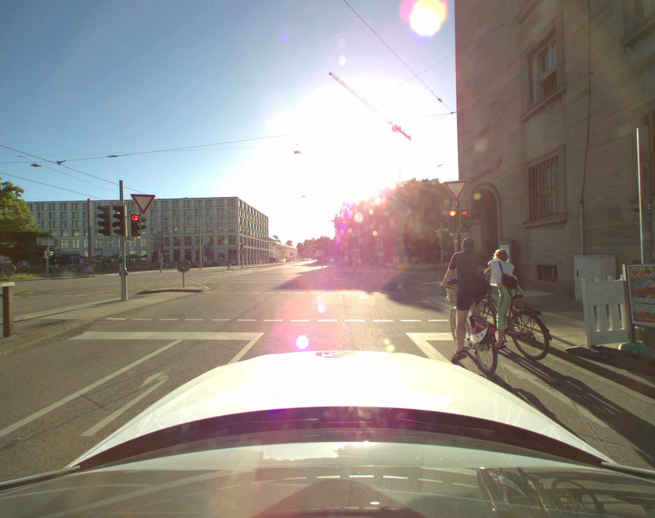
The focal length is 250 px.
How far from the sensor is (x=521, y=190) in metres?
9.68

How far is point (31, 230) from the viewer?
1440 inches

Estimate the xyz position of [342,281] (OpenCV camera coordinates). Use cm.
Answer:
(72, 162, 1705)

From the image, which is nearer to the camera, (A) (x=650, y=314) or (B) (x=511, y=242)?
(A) (x=650, y=314)

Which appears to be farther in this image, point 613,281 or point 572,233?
point 572,233

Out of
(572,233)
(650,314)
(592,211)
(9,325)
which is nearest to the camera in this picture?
(650,314)

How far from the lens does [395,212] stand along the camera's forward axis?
4504 centimetres

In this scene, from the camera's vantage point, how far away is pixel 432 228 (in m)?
44.7

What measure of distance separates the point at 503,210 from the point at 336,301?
8.39 meters

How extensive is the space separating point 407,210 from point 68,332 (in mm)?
42661

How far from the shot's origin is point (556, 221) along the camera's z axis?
8111 mm

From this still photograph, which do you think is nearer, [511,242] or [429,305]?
[429,305]

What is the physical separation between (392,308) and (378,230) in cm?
3615

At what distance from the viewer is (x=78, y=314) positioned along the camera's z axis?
22.9ft

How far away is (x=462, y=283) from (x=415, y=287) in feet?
30.7

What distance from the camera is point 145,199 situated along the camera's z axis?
9.18 m

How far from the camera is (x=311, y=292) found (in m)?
11.6

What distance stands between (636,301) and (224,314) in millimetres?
8363

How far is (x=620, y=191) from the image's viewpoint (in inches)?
250

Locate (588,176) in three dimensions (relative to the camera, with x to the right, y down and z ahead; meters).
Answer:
(7.46, -2.31, 7.13)

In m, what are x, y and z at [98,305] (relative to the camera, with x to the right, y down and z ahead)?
(-7.93, 1.59, 8.34)

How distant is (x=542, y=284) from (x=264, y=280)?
50.7 ft

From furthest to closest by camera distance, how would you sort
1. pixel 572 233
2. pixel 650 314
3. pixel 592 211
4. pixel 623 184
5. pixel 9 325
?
pixel 572 233 > pixel 592 211 > pixel 623 184 > pixel 9 325 > pixel 650 314
